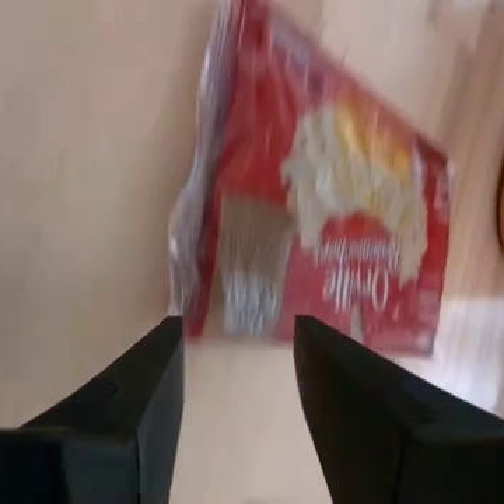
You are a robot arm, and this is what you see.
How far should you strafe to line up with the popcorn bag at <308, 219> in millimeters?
27 mm to the right.
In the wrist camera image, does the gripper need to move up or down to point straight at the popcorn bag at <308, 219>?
Up.
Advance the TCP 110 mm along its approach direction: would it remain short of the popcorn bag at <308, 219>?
No.
